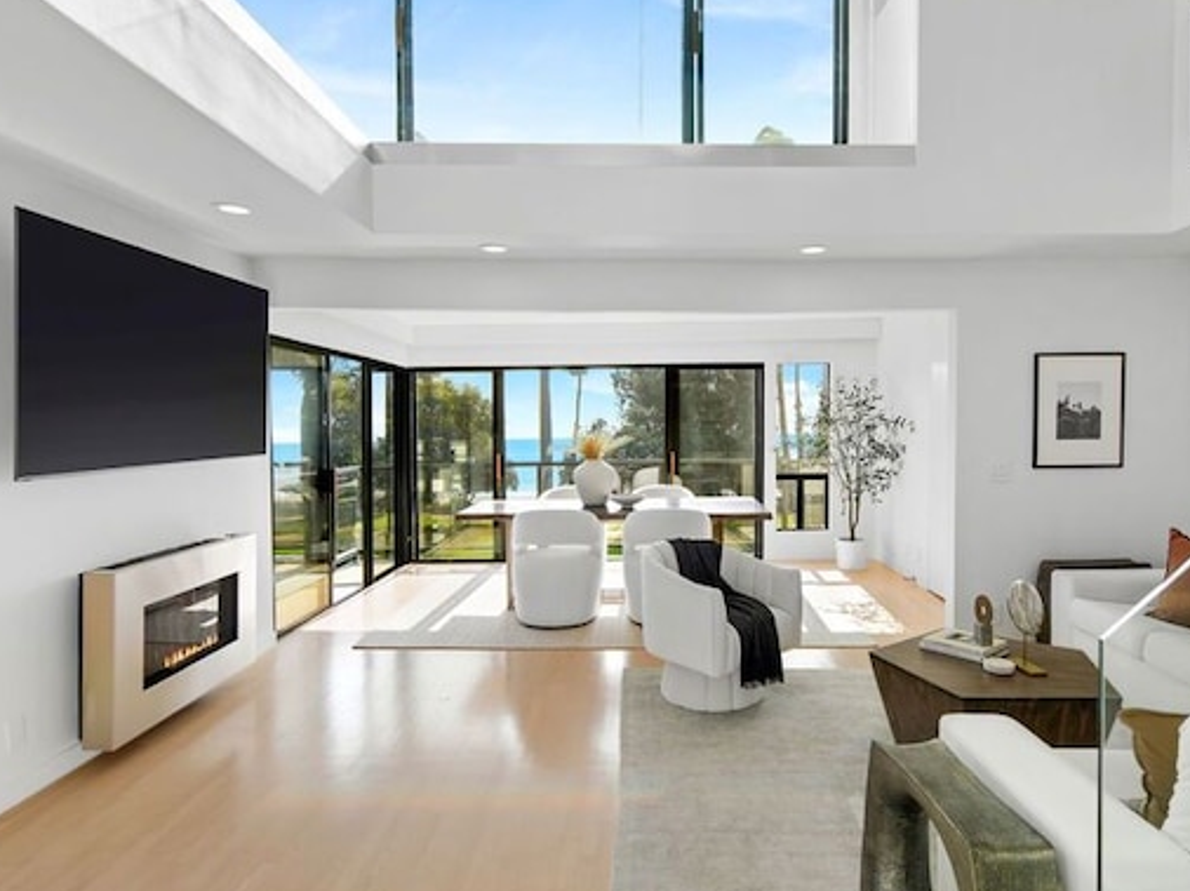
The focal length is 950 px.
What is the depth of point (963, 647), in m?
3.96
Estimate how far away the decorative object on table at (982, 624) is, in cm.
395.6
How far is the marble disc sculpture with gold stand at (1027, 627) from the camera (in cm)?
371.1
